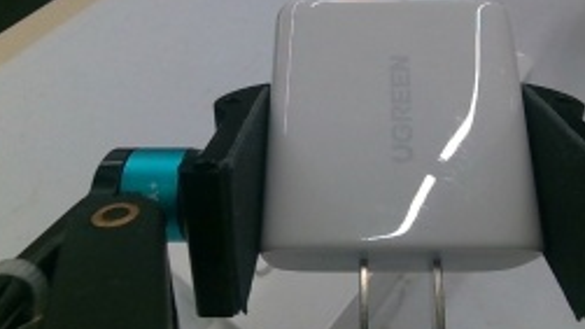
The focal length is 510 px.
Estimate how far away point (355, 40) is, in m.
0.09
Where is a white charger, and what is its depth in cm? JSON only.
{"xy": [399, 194], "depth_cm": 7.5}
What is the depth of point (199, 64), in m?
0.37
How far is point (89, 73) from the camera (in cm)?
37.7
